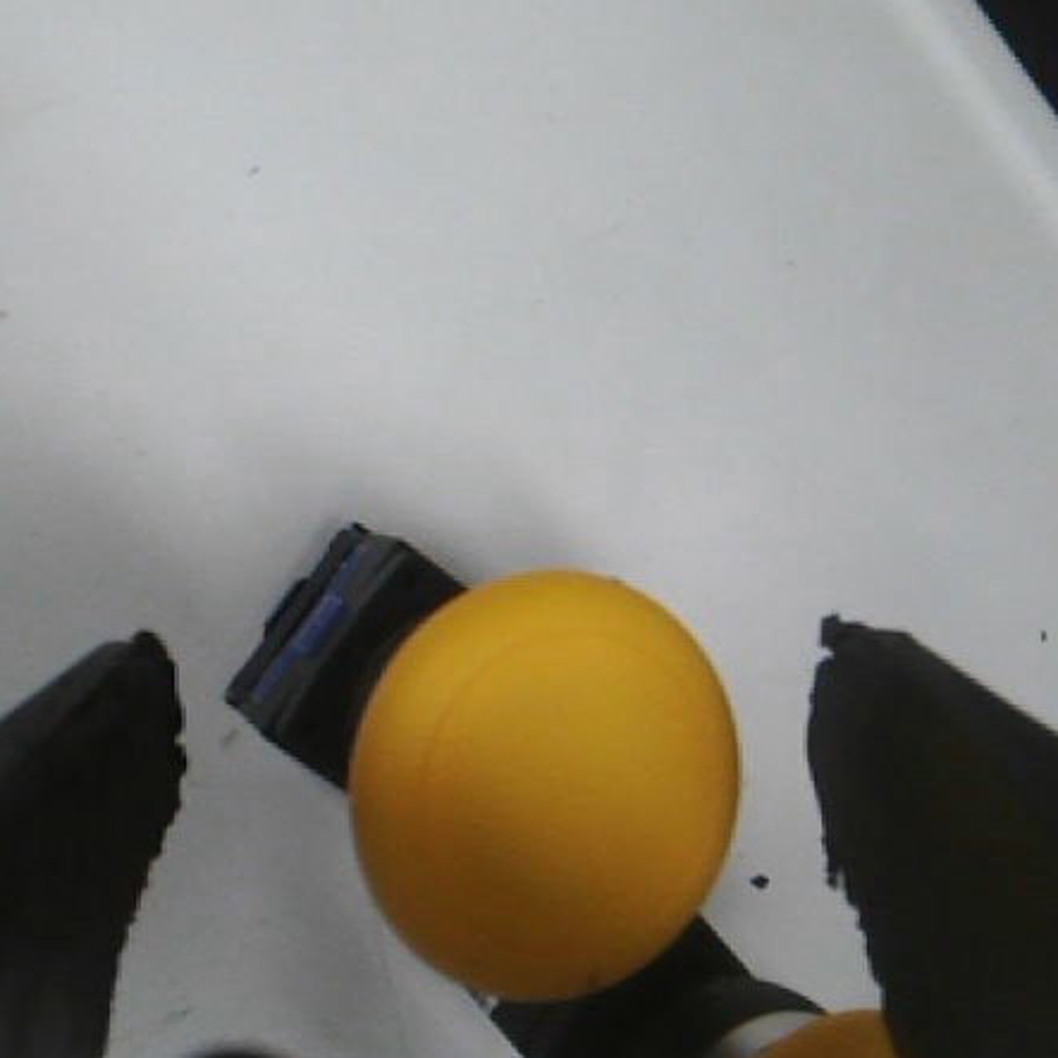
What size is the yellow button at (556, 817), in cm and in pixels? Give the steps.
Real span ~ 3.9 cm
Edges: (479, 585), (612, 984)
Apparent span = sqrt((612 - 479)**2 + (984 - 585)**2) = 421 px
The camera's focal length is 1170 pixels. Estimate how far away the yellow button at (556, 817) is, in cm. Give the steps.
Depth = focal length * real span / apparent span = 1170 * 3.9 / 421 = 10.8 cm
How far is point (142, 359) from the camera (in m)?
0.17
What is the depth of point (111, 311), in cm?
17.2
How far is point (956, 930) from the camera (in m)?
0.09
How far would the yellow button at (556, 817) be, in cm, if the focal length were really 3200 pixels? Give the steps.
Depth = focal length * real span / apparent span = 3200 * 3.9 / 421 = 29.6 cm
